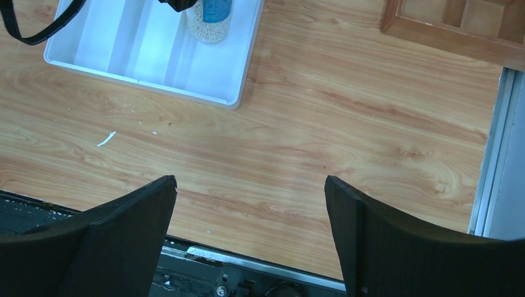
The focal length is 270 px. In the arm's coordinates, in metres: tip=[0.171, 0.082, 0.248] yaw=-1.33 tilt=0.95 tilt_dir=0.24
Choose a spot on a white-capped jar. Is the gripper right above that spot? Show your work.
White-capped jar: at (208, 15)
Spot straight below the gripper: (256, 173)
Gap right in the picture ≈ -0.060 m
Gap up in the picture ≈ 0.202 m
Picture right, in the arm's axes = (cos(yaw), sin(yaw)) = (cos(-1.33), sin(-1.33)) = (0.238, -0.971)
Picture up, in the arm's axes = (-sin(yaw), cos(yaw)) = (0.971, 0.238)
Move = gap right * picture right + gap up * picture up = -0.060 * (0.238, -0.971) + 0.202 * (0.971, 0.238) = (0.182, 0.106) m
Target = tip + move = (0.171, 0.082) + (0.182, 0.106) = (0.353, 0.188) m
Distance to move = sqrt(0.182^2 + 0.106^2) = 0.211 m
Lined up (within 0.02 m)? 0.211 >= 0.02, so no
